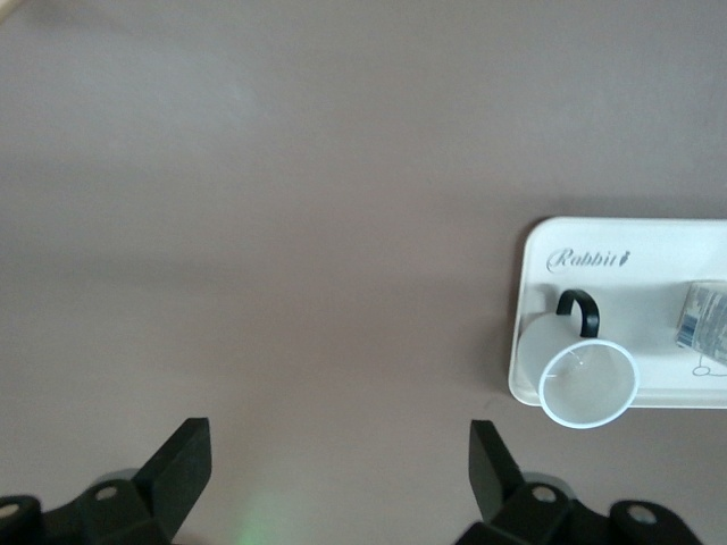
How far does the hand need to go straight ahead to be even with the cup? 32.5 centimetres ahead.
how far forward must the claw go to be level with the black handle Still 25.0 centimetres.
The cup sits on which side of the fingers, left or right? Should be right.
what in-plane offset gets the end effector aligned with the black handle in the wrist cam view The offset is 21.9 centimetres right and 1.0 centimetres up.
